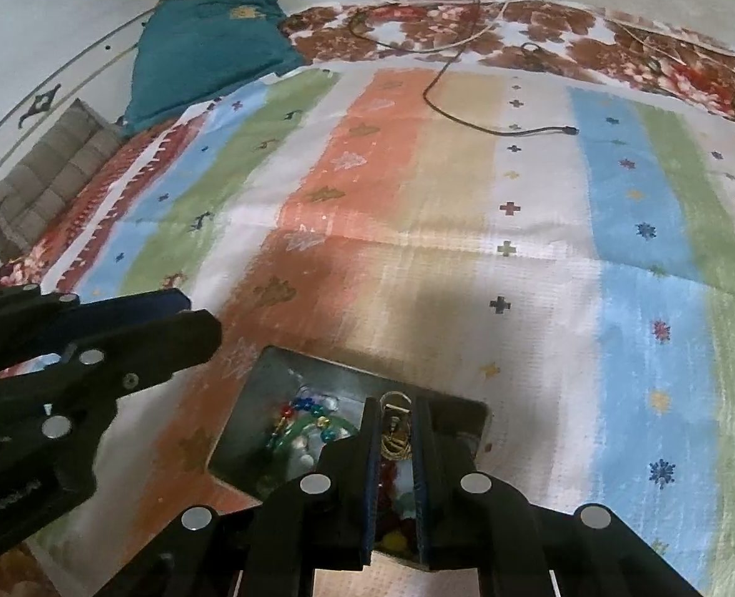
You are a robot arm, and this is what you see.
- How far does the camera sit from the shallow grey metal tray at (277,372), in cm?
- ~24 cm.
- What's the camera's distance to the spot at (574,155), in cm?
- ~38 cm.
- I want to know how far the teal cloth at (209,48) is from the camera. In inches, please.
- ~26 in.
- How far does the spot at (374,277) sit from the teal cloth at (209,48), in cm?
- ~72 cm.
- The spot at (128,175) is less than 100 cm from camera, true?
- Yes.
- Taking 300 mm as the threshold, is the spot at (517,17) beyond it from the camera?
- Yes.
